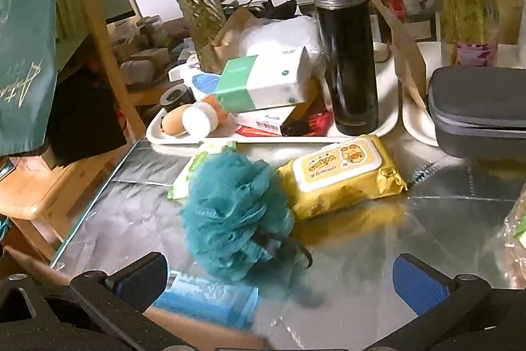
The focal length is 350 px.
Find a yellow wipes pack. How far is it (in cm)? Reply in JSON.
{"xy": [341, 175], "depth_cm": 37.1}
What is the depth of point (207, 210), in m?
0.33
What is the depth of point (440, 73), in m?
0.42
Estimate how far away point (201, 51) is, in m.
0.64
